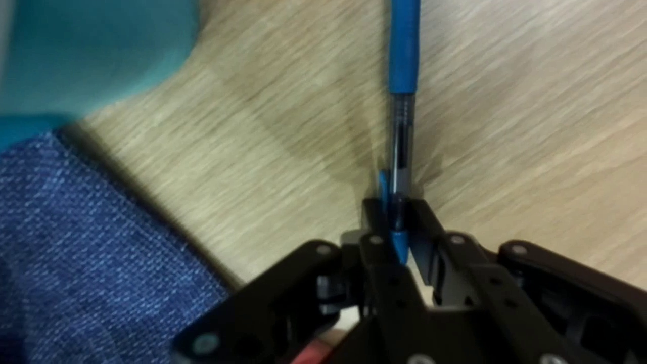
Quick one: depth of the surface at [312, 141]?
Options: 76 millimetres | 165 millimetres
165 millimetres
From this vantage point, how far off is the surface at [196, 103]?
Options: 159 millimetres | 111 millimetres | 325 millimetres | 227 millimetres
159 millimetres
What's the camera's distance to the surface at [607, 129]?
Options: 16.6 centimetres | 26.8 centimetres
16.6 centimetres
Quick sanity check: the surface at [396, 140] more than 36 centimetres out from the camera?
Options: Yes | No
No
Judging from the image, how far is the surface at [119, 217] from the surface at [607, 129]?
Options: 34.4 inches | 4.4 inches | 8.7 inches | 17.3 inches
8.7 inches
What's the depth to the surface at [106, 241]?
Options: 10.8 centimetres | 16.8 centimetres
16.8 centimetres
